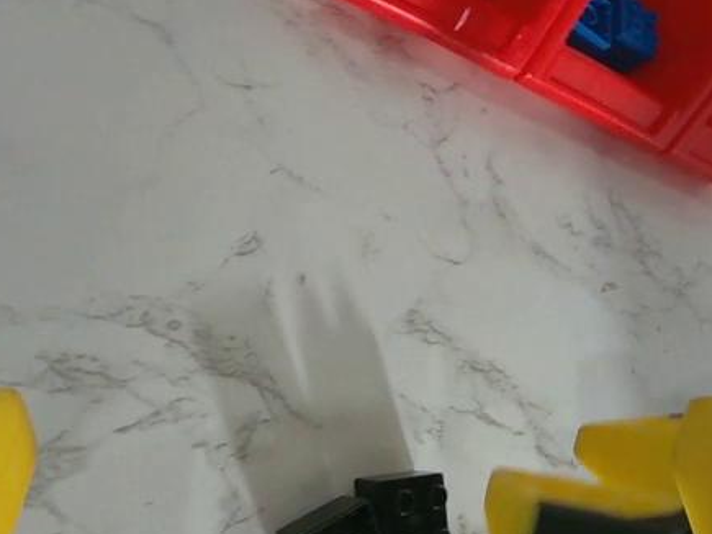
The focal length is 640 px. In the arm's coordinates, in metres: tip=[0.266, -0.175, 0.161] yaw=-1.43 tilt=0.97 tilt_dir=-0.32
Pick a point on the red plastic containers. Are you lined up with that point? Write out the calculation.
Red plastic containers: pixel (431, 2)
Where the gripper would land if lowered vertically: (109, 428)
Error right in the image: about 0.113 m
Error up in the image: about 0.192 m
Image right, in the arm's axes = (cos(yaw), sin(yaw)) = (cos(-1.43), sin(-1.43)) = (0.140, -0.990)
Image up, in the arm's axes = (-sin(yaw), cos(yaw)) = (0.990, 0.140)
Move = error right * image right + error up * image up = 0.113 * (0.140, -0.990) + 0.192 * (0.990, 0.140) = (0.206, -0.085) m
New position = tip + move = (0.266, -0.175) + (0.206, -0.085) = (0.472, -0.260) m
Length of the move = sqrt(0.206^2 + (-0.085)^2) = 0.223 m
Lined up (within 0.02 m)? 0.223 >= 0.02, so no
